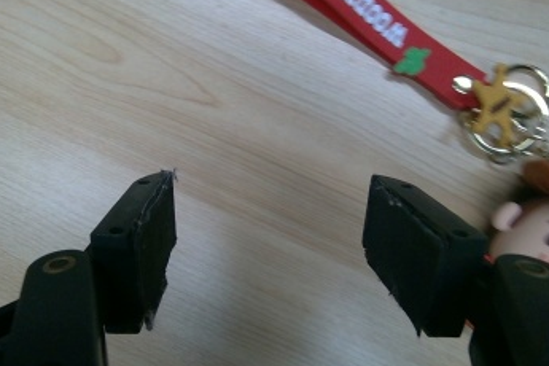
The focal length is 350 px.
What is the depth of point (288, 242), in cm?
15.2
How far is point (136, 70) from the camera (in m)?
0.155
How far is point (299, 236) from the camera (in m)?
0.151
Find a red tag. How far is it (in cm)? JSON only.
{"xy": [366, 16], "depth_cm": 14.0}
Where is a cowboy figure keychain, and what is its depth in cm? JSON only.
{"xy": [503, 109], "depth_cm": 13.7}
